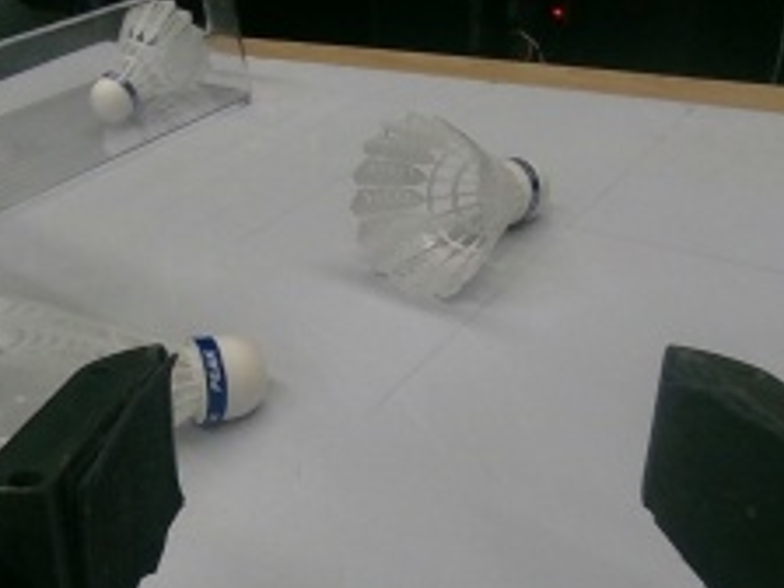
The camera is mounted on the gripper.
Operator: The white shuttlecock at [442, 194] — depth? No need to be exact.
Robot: 28cm.
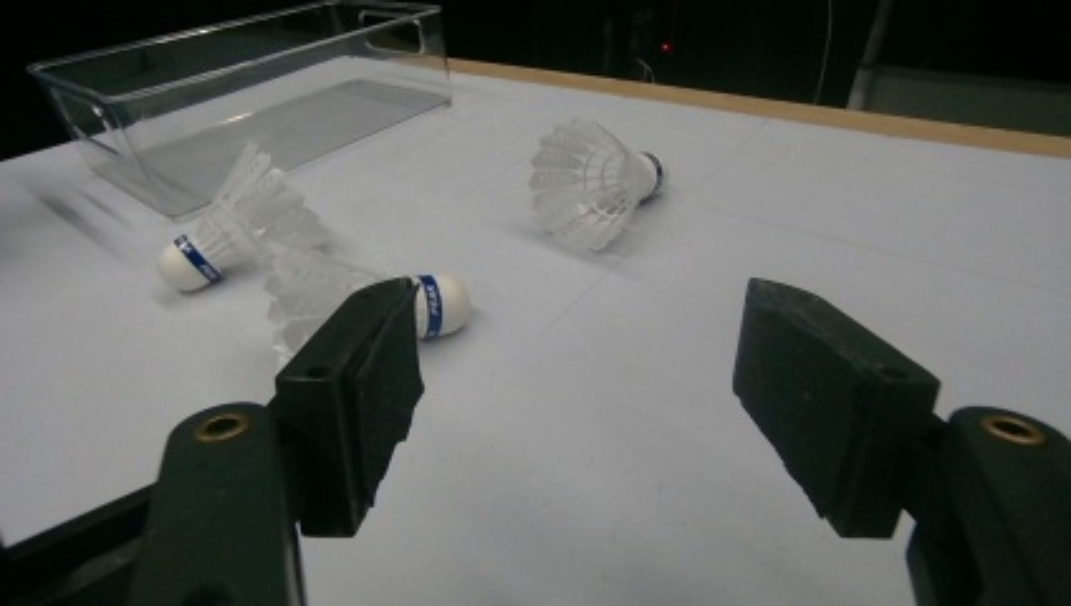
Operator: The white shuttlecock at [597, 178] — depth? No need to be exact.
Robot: 28cm.
